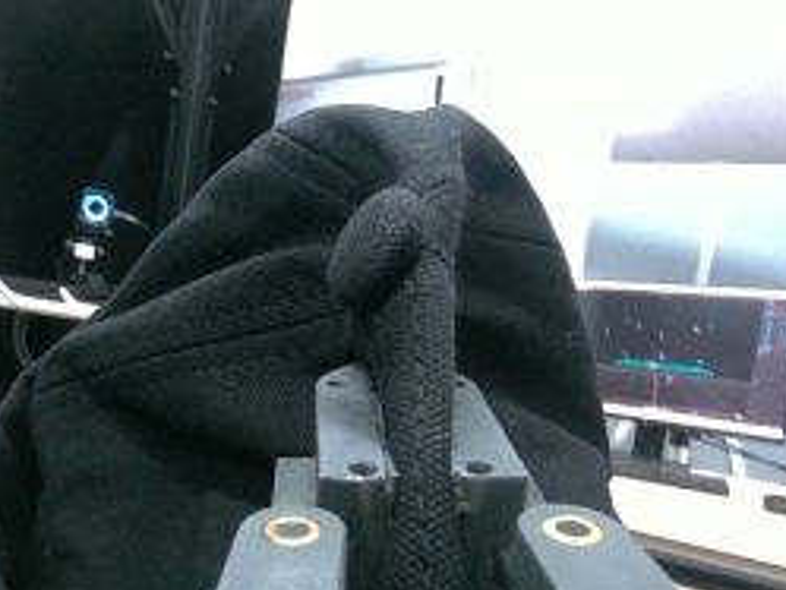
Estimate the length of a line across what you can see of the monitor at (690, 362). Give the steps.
True size ≈ 34.3 cm
Endpoints: (687, 429), (694, 288)
Size in the image = √((694 - 687)² + (429 - 288)²) = 141 px
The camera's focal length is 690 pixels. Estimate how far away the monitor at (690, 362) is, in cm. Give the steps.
Depth = focal length × true size / size in the image = 690 × 34.3 / 141 = 167.9 cm
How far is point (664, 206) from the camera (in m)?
1.939
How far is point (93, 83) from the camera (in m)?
1.497
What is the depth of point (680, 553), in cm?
108.1
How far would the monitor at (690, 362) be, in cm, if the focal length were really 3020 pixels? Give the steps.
Depth = focal length × true size / size in the image = 3020 × 34.3 / 141 = 734.7 cm
